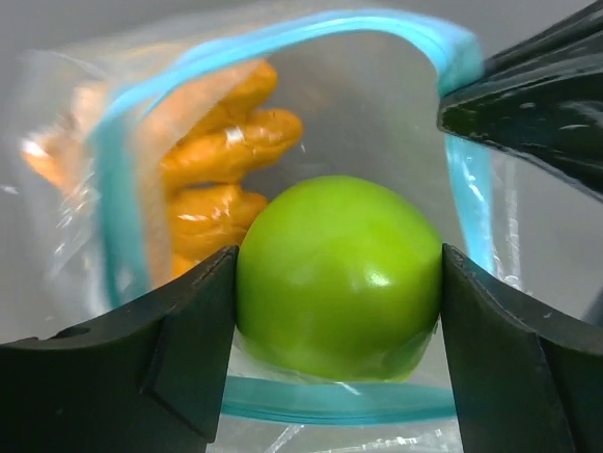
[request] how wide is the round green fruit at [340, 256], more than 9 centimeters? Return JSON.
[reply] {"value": false}
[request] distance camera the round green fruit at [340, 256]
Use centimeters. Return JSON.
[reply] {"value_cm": 11.9}
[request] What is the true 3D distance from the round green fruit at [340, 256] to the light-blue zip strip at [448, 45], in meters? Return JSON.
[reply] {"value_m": 0.065}
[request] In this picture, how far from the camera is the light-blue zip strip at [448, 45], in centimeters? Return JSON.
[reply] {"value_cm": 10.8}
